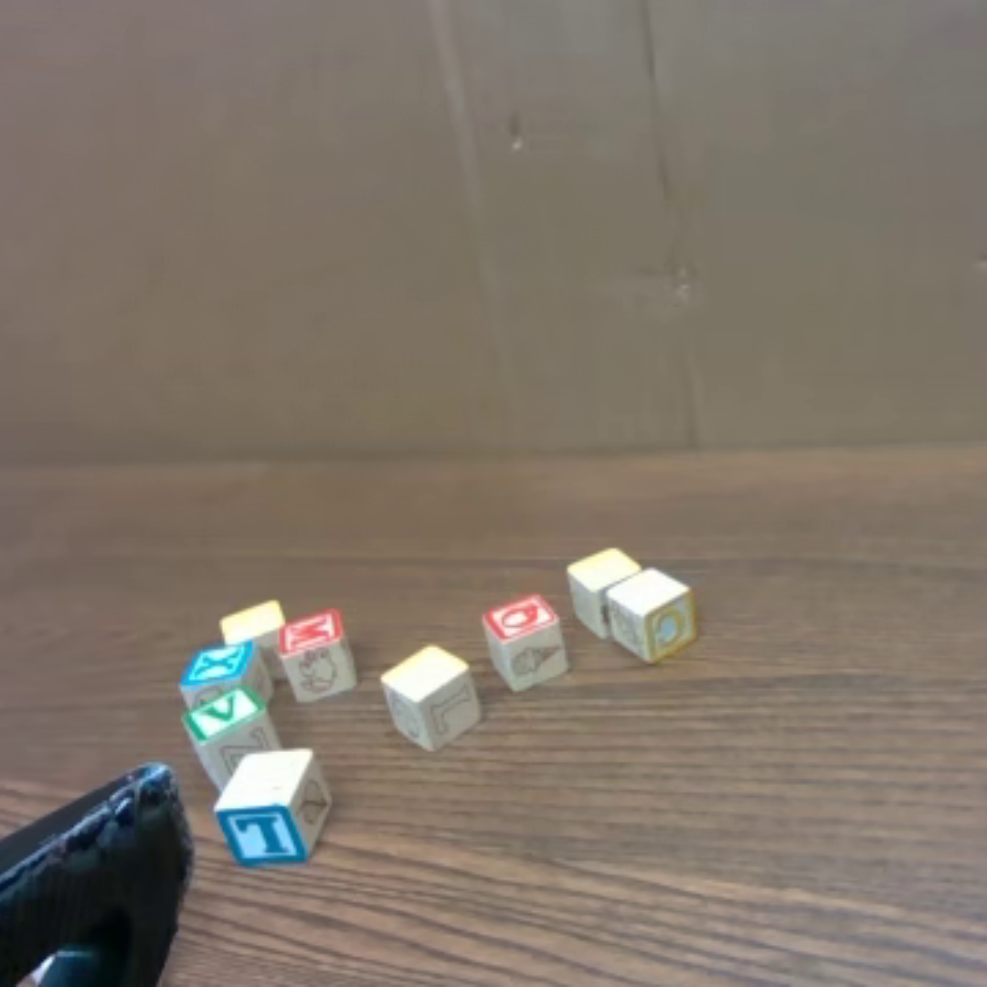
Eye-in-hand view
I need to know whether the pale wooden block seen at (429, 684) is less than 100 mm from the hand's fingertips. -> No
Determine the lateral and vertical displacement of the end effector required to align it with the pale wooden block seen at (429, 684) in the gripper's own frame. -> Left by 82 mm / down by 169 mm
